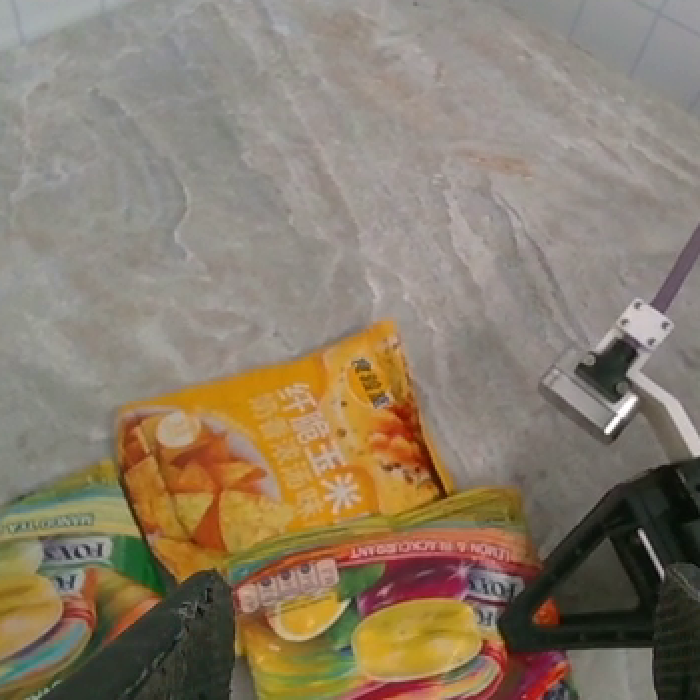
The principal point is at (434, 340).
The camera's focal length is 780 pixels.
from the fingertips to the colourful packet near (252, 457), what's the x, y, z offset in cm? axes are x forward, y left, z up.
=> (26.3, 8.5, -2.1)
